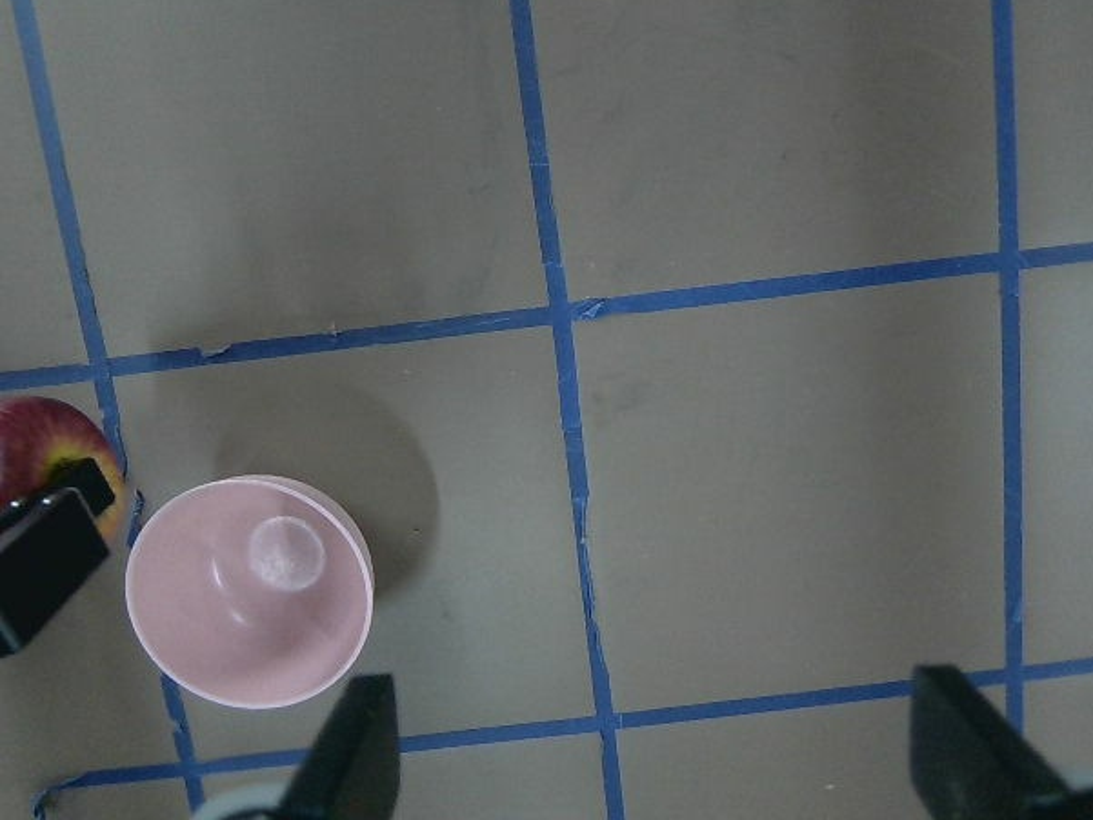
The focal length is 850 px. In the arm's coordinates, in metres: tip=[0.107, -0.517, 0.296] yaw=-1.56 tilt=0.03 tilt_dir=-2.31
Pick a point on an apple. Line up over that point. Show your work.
Apple: at (46, 433)
Going straight down, the gripper lands at: (602, 428)
Gap right in the picture ≈ -0.238 m
Gap up in the picture ≈ 0.021 m
Picture right, in the arm's axes = (cos(yaw), sin(yaw)) = (cos(-1.56), sin(-1.56)) = (0.011, -1.000)
Picture up, in the arm's axes = (-sin(yaw), cos(yaw)) = (1.000, 0.011)
Move = gap right × picture right + gap up × picture up = -0.238 × (0.011, -1.000) + 0.021 × (1.000, 0.011) = (0.018, 0.238) m
Target = tip + move = (0.107, -0.517) + (0.018, 0.238) = (0.125, -0.279) m
Length of the move = √(0.018² + 0.238²) = 0.239 m
Lined up to begin with (within 0.02 m)? 0.239 ≥ 0.02, so no
